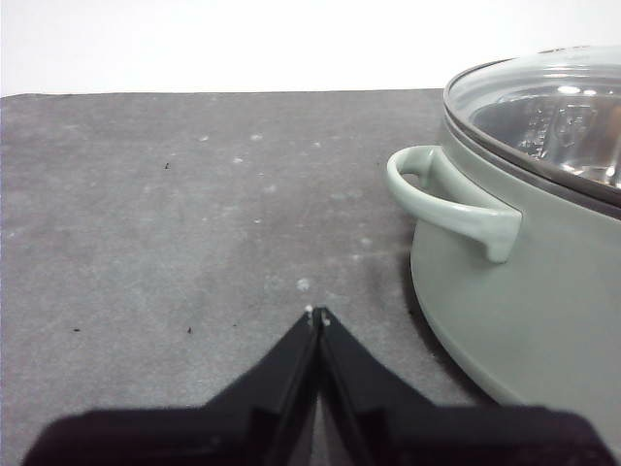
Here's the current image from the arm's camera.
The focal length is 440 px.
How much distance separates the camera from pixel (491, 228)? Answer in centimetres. It's roughly 17.6 cm from the lens.
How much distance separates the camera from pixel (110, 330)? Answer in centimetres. It's roughly 29.0 cm from the lens.
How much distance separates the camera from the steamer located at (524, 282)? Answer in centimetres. It's roughly 18.4 cm from the lens.
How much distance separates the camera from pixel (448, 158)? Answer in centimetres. It's roughly 21.9 cm from the lens.
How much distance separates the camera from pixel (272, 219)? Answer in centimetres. It's roughly 40.3 cm from the lens.
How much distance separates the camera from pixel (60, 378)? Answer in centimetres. It's roughly 25.9 cm from the lens.
